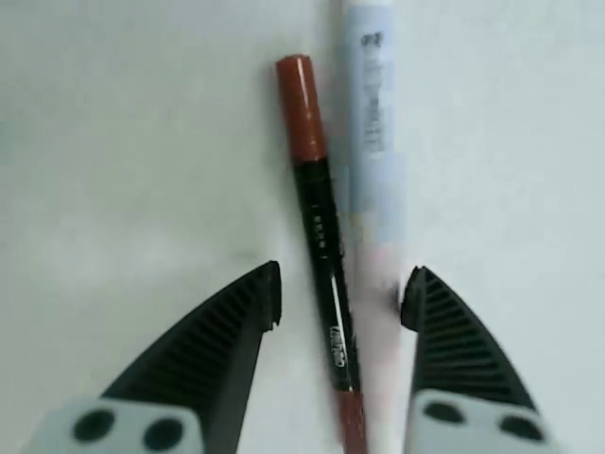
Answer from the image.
- How far do you reckon the spot at [371, 279] is from the spot at [579, 383]?
A) 3.7 in B) 1.8 in C) 8.0 in
- A)
- How much greater is the camera distance to the spot at [502, 308] than to the spot at [141, 80]?
A) 1.2 in B) 0.2 in C) 0.4 in D) 0.7 in
- A)
- Tell me how far into the scene the spot at [371, 279] sits, measured from the camera.
A) 5.7 in B) 2.8 in C) 11.9 in
- A)
